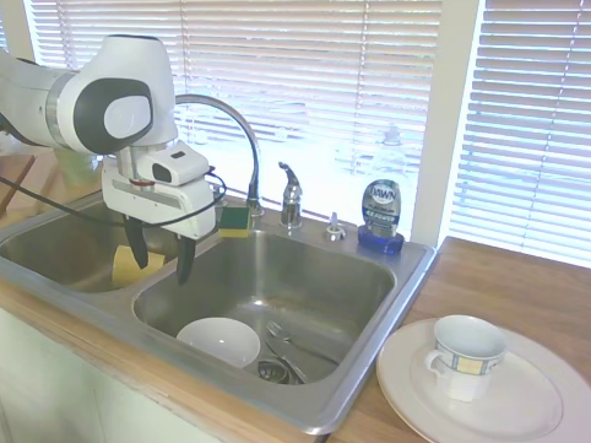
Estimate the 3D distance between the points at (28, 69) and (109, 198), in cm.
22.6
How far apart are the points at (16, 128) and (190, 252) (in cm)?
28.1
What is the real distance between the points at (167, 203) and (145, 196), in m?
0.045
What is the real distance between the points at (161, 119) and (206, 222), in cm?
14.6
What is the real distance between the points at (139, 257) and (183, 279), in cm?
9.1
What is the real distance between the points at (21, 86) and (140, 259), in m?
0.311
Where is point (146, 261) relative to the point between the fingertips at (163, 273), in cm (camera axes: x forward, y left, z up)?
2.1, 3.1, 1.6
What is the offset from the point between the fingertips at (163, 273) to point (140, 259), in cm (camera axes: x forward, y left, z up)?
0.8, 3.8, 2.0
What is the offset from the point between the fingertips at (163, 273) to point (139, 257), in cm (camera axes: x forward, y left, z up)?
0.7, 4.0, 2.4
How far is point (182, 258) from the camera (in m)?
0.689
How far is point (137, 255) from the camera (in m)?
0.760
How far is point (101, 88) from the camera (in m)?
0.520
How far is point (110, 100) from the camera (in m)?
0.521
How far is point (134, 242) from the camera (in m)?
0.752
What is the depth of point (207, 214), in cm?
64.2
